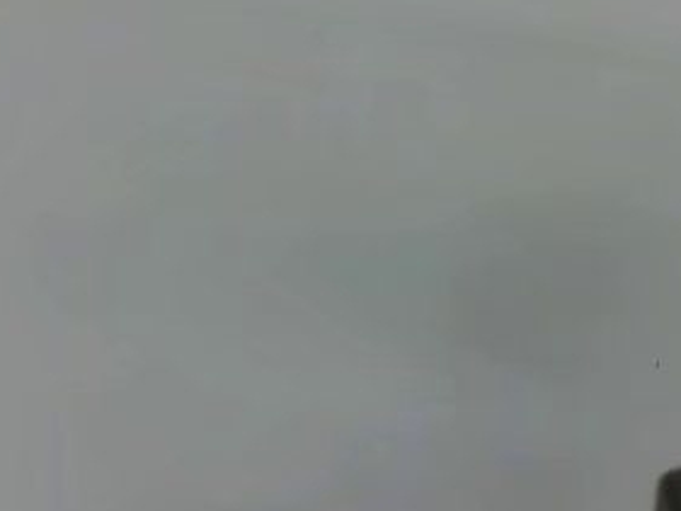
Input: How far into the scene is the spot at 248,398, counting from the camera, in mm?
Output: Approximately 488 mm
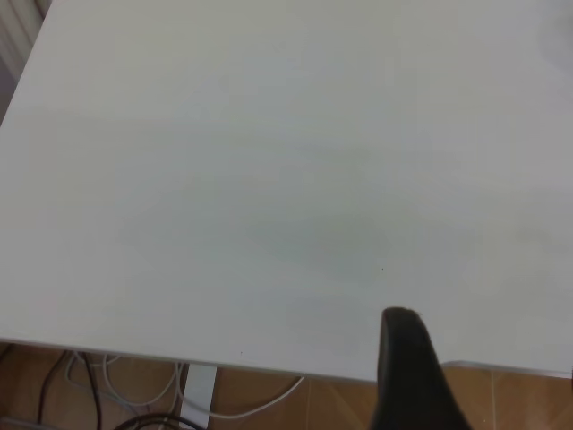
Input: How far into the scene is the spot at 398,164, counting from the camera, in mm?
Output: Approximately 543 mm
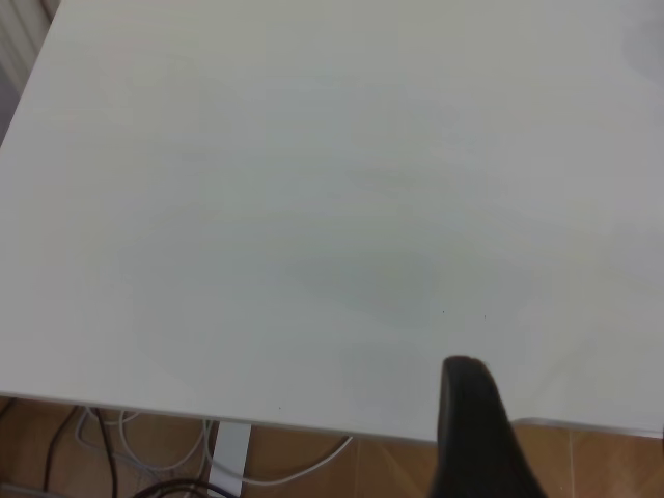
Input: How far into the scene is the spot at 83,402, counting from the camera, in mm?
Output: Approximately 457 mm
